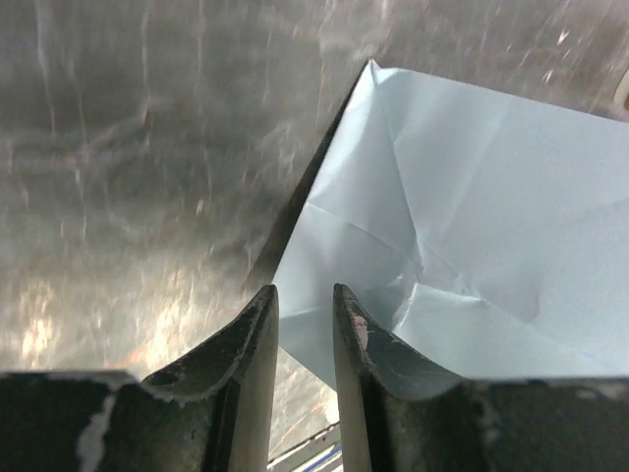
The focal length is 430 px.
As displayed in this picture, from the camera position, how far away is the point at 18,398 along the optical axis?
1.25 inches

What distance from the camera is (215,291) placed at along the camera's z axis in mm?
168

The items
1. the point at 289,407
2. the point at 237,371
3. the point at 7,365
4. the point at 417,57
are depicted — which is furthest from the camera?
the point at 289,407

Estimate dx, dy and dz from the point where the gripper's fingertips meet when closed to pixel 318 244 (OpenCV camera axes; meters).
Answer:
(0.006, -0.016, 0.018)

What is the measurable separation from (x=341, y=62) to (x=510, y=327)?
3.89 inches

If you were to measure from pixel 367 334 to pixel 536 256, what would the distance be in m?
0.06

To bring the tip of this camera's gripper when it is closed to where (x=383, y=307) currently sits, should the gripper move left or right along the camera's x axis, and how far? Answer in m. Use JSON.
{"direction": "right", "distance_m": 0.028}

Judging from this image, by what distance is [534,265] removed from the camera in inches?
4.56

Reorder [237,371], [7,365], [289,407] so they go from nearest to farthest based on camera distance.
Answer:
[237,371] < [7,365] < [289,407]

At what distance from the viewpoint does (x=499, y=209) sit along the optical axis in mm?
124

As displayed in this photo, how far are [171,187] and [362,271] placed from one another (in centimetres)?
7.1

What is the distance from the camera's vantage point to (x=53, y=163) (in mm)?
100

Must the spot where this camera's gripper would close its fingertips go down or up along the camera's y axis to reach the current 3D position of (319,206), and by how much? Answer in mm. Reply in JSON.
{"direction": "up", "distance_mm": 31}

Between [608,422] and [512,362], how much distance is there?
94mm

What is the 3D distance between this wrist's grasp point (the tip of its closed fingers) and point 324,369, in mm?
36

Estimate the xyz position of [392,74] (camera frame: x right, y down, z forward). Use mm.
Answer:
(29, -59, 156)

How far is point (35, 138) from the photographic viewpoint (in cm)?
9.4

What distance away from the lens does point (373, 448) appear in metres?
0.06

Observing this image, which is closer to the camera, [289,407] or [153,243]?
[153,243]

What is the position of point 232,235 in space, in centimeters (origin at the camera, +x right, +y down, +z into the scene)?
(-3.0, 0.0, 15.6)

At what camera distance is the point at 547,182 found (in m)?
0.12

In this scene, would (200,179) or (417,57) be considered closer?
(200,179)

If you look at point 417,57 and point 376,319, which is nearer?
point 376,319

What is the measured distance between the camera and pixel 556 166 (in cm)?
11.5

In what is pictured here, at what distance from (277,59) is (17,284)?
0.10 meters

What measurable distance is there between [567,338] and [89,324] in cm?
13.9

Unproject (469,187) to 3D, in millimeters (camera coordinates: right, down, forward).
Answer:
(47, -15, 130)
